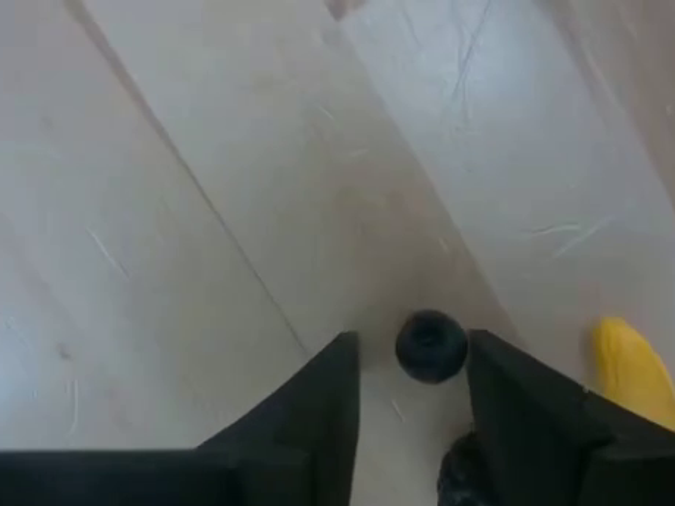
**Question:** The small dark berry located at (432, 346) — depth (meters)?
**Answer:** It's about 0.104 m away.

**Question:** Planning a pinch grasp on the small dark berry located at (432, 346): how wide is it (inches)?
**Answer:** Just about 0.6 in.

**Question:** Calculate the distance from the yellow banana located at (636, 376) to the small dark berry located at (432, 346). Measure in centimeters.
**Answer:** My estimate is 4.4 cm.

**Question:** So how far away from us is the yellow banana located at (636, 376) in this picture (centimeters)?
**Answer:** Depth: 10.2 cm.

